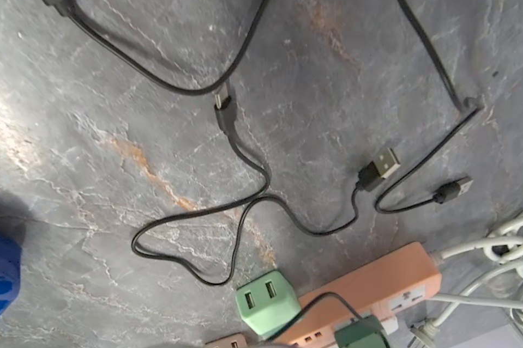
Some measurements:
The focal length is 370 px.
Q: From this photo, how wide is the green adapter?
(A) 367 mm
(B) 181 mm
(C) 89 mm
(D) 44 mm
A: D
Q: Distance of the pink power strip from the lens?
(A) 676 mm
(B) 146 mm
(C) 1456 mm
(D) 314 mm
A: D
Q: Checking: how far is the green adapter from my camera right now?
(A) 276 mm
(B) 71 mm
(C) 140 mm
A: A
